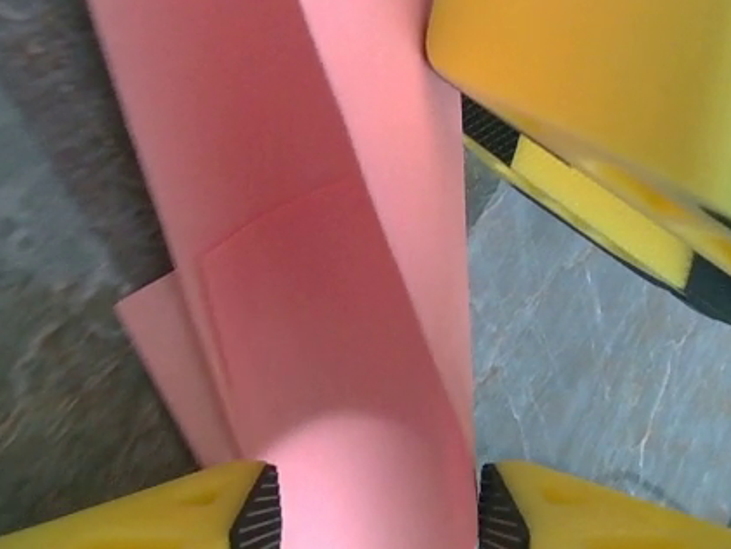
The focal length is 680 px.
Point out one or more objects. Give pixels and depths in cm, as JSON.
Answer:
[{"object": "folded salmon-pink paper sheet", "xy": [327, 252], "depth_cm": 9.7}]

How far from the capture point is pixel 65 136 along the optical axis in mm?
75

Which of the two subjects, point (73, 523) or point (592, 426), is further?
point (592, 426)

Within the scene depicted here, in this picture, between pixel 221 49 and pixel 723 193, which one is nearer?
pixel 723 193

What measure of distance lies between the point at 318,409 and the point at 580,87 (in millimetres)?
64

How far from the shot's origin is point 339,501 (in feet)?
0.371

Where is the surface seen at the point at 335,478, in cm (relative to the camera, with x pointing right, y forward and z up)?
(-0.5, 11.1, -3.3)

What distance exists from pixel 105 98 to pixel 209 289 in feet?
0.090

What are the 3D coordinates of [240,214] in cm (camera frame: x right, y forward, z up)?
(-1.6, 9.0, 0.8)

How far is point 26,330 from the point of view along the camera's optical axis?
0.077m

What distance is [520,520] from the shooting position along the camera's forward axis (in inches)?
3.02

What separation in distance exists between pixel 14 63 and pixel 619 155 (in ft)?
0.199

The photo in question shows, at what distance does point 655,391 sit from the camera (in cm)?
24.3

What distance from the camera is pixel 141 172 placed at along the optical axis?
0.272 feet

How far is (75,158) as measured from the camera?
0.077 m

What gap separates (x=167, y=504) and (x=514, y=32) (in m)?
0.063

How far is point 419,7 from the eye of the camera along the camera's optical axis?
8.4 centimetres

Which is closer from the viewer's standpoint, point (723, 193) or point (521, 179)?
point (723, 193)
